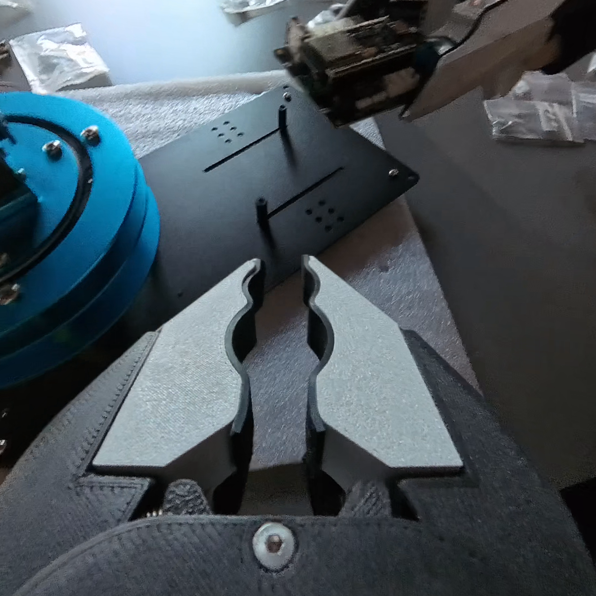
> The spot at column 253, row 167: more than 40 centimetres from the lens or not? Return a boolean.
false
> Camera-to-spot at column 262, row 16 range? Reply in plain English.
Relative to the camera, the spot at column 262, row 16 sits at a depth of 33.5 centimetres.
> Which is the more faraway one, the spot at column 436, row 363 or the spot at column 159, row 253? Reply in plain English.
In terms of distance to the camera, between the spot at column 436, row 363 and the spot at column 159, row 253 the larger belongs to the spot at column 159, row 253.
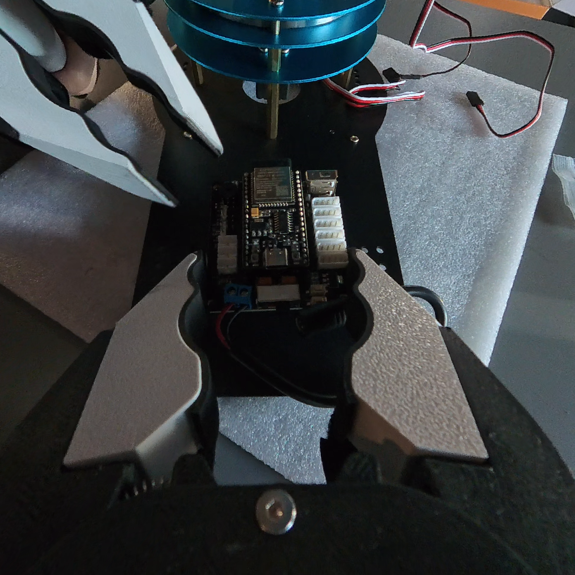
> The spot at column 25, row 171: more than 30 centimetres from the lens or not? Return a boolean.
false
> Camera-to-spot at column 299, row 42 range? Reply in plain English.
Relative to the camera, the spot at column 299, row 42 sits at a depth of 14.9 centimetres.
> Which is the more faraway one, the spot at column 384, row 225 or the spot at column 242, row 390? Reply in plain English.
In terms of distance to the camera, between the spot at column 384, row 225 and the spot at column 242, row 390 the larger belongs to the spot at column 384, row 225.
